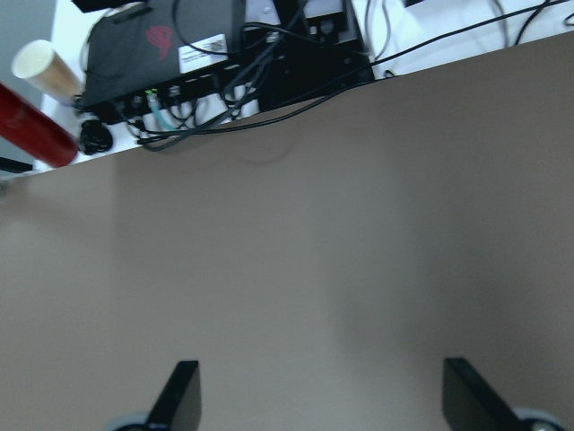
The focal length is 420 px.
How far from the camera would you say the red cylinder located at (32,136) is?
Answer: 62.3 centimeters.
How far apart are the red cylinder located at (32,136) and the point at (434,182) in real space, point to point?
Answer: It comes to 57.3 centimeters.
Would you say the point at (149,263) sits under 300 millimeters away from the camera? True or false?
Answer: False
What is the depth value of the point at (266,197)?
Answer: I'd say 47.4 centimeters.
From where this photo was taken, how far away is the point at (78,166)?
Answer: That's 54.7 centimeters.
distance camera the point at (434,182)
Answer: Depth: 44.6 centimeters.
